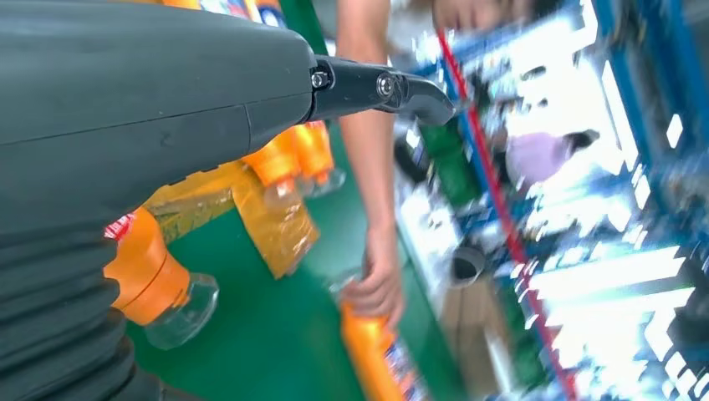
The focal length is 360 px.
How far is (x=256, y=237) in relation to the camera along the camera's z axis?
1.266 feet

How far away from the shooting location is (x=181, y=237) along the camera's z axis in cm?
31.3

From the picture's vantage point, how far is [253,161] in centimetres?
41.1
